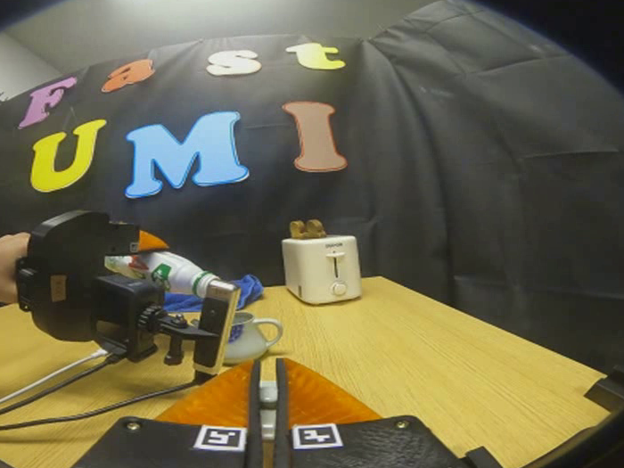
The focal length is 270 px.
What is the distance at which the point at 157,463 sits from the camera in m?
0.03

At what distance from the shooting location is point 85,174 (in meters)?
0.61

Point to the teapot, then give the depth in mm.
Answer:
(252, 336), 309 mm

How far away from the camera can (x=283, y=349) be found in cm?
33.3

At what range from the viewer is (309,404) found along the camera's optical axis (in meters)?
0.09

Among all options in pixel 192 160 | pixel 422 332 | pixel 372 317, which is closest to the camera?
pixel 422 332

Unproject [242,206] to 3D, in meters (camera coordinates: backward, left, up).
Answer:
(-0.739, 0.189, 0.090)

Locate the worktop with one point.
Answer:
(435, 358)

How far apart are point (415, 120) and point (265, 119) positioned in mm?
488

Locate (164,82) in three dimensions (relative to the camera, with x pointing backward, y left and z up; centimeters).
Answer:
(-67.4, 44.6, 63.8)

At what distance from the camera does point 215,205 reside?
72.1 cm

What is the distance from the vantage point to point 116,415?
0.442 ft

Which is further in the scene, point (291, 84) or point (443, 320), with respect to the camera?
point (291, 84)

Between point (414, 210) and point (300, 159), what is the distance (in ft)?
1.24

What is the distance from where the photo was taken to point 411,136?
0.76 meters

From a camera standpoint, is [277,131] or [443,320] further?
[277,131]

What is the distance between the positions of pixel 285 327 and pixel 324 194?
48.6cm

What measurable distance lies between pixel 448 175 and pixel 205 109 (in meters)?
0.76

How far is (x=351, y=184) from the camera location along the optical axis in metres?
0.81
